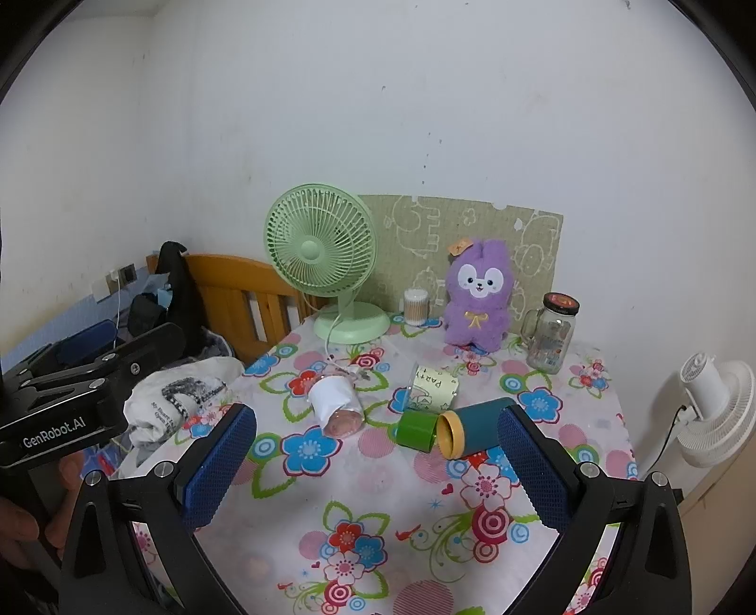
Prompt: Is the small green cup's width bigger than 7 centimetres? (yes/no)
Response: no

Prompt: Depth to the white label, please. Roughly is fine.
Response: 37 centimetres

